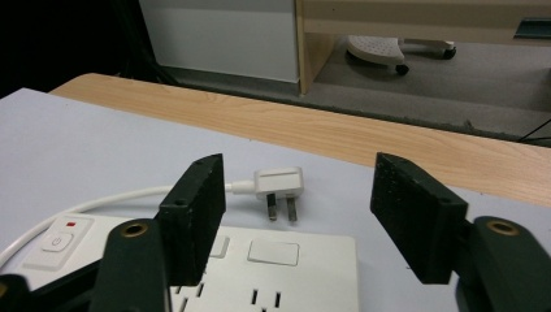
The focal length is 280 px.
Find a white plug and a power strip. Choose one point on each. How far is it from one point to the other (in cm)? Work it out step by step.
White plug: pixel (278, 183), depth ~ 19.6 cm
Power strip: pixel (278, 271), depth ~ 15.8 cm
Difference in the image plane ~ 4.5 cm
Depth difference = 19.6 - 15.8 = 3.8 cm
Distance = sqrt(difference in the image plane**2 + depth difference**2) = sqrt(4.5**2 + 3.8**2) = 5.9 cm
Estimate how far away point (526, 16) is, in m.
0.959
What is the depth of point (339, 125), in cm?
32.3
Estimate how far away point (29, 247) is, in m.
0.218
